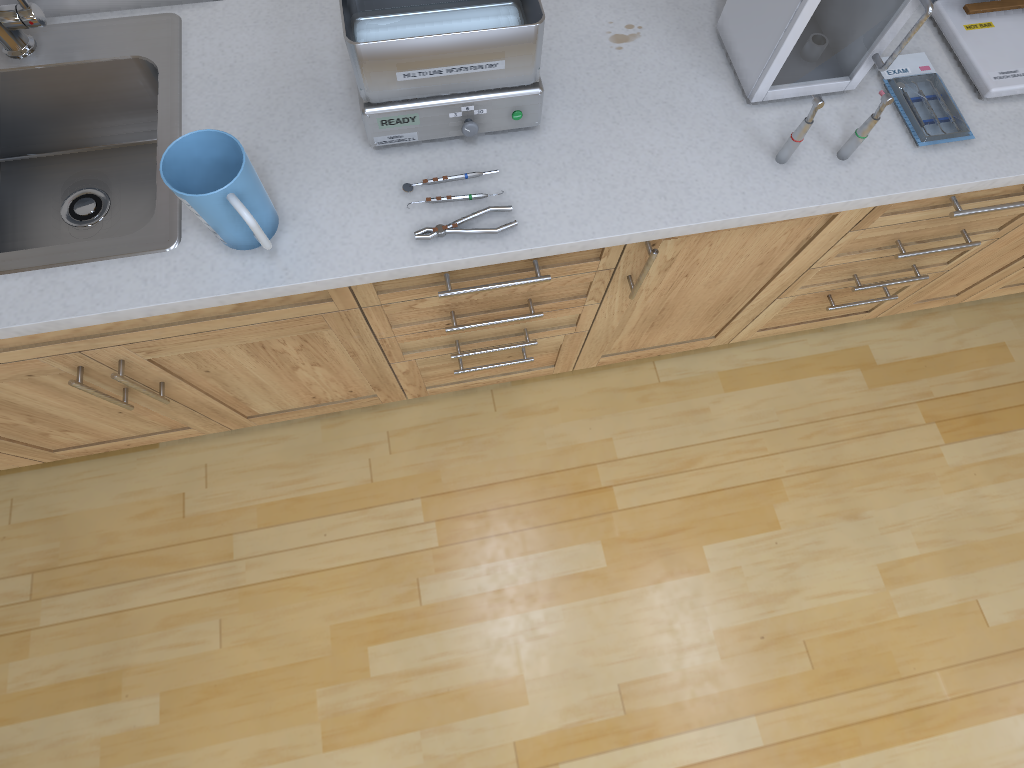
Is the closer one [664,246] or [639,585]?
[664,246]

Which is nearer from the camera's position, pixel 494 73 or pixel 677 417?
pixel 494 73

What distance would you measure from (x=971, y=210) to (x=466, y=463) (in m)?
1.33

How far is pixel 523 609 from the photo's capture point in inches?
59.06

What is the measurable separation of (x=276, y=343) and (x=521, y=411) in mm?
822

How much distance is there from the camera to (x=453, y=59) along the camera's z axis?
756 mm

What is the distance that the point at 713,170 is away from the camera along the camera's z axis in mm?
891

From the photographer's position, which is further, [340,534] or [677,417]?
[677,417]

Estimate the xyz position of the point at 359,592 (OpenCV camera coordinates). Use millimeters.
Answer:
(-435, 594, 1499)

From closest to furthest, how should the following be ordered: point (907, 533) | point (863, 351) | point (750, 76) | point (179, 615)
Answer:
1. point (750, 76)
2. point (179, 615)
3. point (907, 533)
4. point (863, 351)

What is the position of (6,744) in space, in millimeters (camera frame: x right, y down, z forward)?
(-1300, 927, 1353)

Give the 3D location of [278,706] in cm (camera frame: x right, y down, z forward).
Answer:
(-62.2, 85.9, 140.2)

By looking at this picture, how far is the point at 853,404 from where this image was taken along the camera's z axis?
5.699 feet

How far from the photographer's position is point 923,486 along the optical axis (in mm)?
1657

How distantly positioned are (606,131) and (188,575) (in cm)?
157.6

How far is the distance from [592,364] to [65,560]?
1.61m

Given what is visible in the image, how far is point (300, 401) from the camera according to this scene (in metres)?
1.40

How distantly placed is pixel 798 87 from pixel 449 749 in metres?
1.69

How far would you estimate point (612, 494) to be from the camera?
161.4 cm

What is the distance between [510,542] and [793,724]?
90.5 centimetres

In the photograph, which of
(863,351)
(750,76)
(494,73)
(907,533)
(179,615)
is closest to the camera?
(494,73)

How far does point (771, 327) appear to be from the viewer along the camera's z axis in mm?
1581

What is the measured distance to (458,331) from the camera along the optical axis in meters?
1.16
